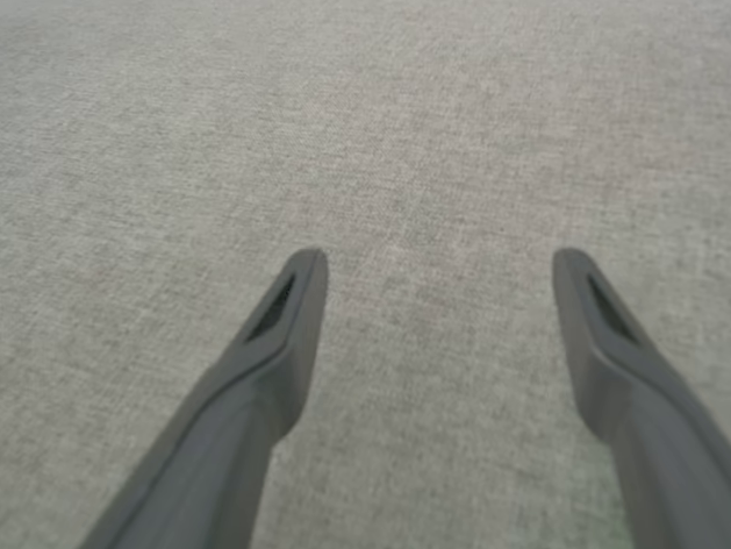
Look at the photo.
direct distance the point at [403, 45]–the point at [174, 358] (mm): 137
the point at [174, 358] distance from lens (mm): 128
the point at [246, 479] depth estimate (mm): 74
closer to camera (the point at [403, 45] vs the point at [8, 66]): point at [403, 45]
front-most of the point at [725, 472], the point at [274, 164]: point at [725, 472]
